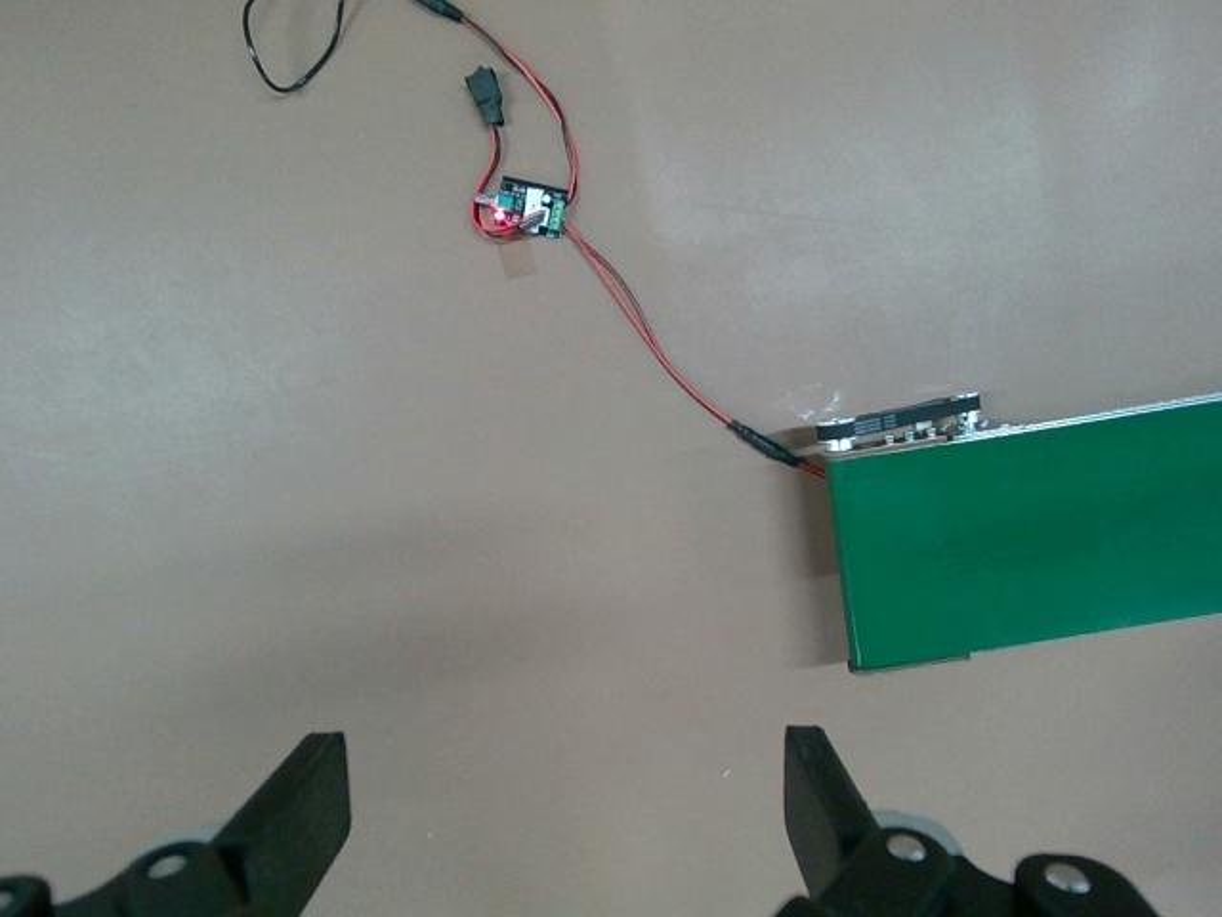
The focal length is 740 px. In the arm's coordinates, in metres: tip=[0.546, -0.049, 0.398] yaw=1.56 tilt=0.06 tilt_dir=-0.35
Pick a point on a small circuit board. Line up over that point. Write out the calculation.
Small circuit board: at (527, 201)
Going straight down, the gripper lands at: (614, 471)
Error right in the image ~ -0.059 m
Error up in the image ~ 0.197 m
Image right, in the arm's axes = (cos(yaw), sin(yaw)) = (cos(1.56), sin(1.56)) = (0.011, 1.000)
Image up, in the arm's axes = (-sin(yaw), cos(yaw)) = (-1.000, 0.011)
Move = error right * image right + error up * image up = -0.059 * (0.011, 1.000) + 0.197 * (-1.000, 0.011) = (-0.198, -0.057) m
Goal = tip + move = (0.546, -0.049) + (-0.198, -0.057) = (0.348, -0.106) m
Length of the move = sqrt((-0.198)**2 + (-0.057)**2) = 0.206 m
Lined up before the move (within 0.02 m)? 0.206 >= 0.02, so no
